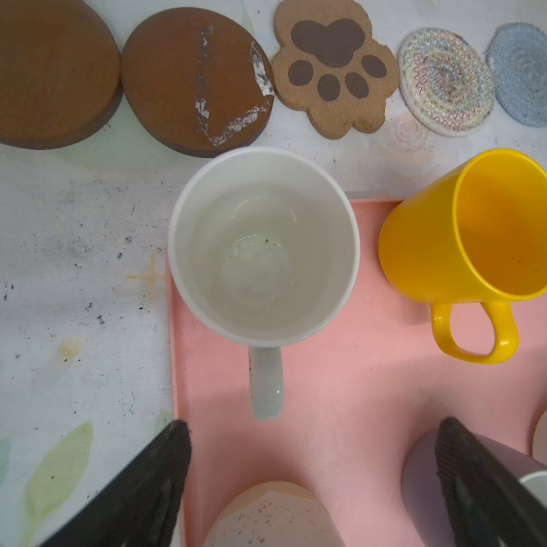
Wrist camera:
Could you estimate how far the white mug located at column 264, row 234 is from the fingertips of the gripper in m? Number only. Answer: 0.157
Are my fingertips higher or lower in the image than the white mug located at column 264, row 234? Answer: Lower.
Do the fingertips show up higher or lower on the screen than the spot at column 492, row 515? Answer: Higher.
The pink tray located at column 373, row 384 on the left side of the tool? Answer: Nope.
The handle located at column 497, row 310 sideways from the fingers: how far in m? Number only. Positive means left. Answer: -0.108
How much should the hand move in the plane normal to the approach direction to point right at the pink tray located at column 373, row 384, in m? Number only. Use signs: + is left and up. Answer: [-0.048, -0.100]
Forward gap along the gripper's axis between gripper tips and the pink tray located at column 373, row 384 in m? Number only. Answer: 0.114
